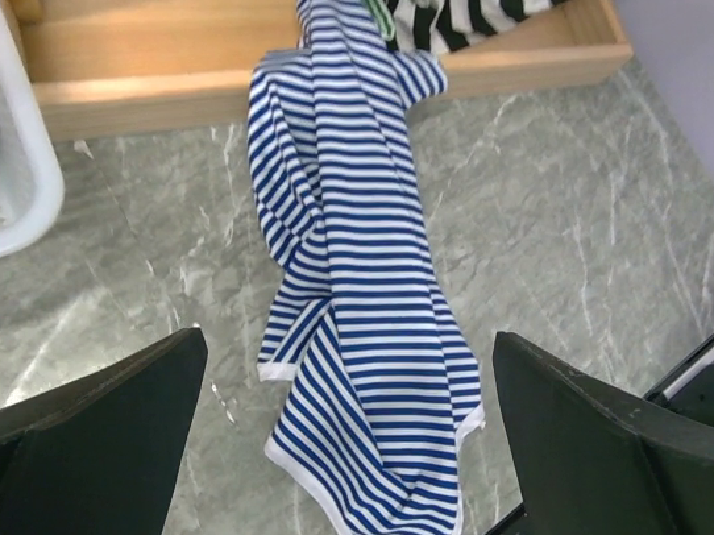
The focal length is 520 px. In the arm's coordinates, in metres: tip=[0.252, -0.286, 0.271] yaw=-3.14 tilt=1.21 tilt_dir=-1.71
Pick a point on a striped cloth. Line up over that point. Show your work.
Striped cloth: pixel (384, 405)
Spot straight below the gripper: (240, 401)
Error right in the image ≈ 0.094 m
Error up in the image ≈ -0.002 m
Image right, in the arm's axes = (cos(yaw), sin(yaw)) = (cos(-3.14), sin(-3.14)) = (-1.000, -0.002)
Image up, in the arm's axes = (-sin(yaw), cos(yaw)) = (0.002, -1.000)
Move = error right × image right + error up × image up = 0.094 × (-1.000, -0.002) + (-0.002) × (0.002, -1.000) = (-0.094, 0.002) m
Target = tip + move = (0.252, -0.286) + (-0.094, 0.002) = (0.158, -0.284) m
Length of the move = √((-0.094)² + 0.002²) = 0.094 m
Lined up to begin with (within 0.02 m)? 0.094 ≥ 0.02, so no
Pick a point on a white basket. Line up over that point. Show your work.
White basket: pixel (5, 181)
Spot straight below the gripper: (240, 401)
Error right in the image ≈ -0.174 m
Error up in the image ≈ 0.139 m
Image right, in the arm's axes = (cos(yaw), sin(yaw)) = (cos(-3.14), sin(-3.14)) = (-1.000, -0.002)
Image up, in the arm's axes = (-sin(yaw), cos(yaw)) = (0.002, -1.000)
Move = error right × image right + error up × image up = -0.174 × (-1.000, -0.002) + 0.139 × (0.002, -1.000) = (0.174, -0.139) m
Target = tip + move = (0.252, -0.286) + (0.174, -0.139) = (0.426, -0.425) m
Length of the move = √(0.174² + (-0.139)²) = 0.223 m
Lined up to begin with (within 0.02 m)? 0.223 ≥ 0.02, so no
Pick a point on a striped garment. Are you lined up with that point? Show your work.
Striped garment: pixel (465, 0)
Spot straight below the gripper: (240, 401)
Error right in the image ≈ 0.148 m
Error up in the image ≈ 0.334 m
Image right, in the arm's axes = (cos(yaw), sin(yaw)) = (cos(-3.14), sin(-3.14)) = (-1.000, -0.002)
Image up, in the arm's axes = (-sin(yaw), cos(yaw)) = (0.002, -1.000)
Move = error right × image right + error up × image up = 0.148 × (-1.000, -0.002) + 0.334 × (0.002, -1.000) = (-0.147, -0.334) m
Target = tip + move = (0.252, -0.286) + (-0.147, -0.334) = (0.105, -0.620) m
Length of the move = √((-0.147)² + (-0.334)²) = 0.365 m
Lined up (within 0.02 m)? 0.365 ≥ 0.02, so no
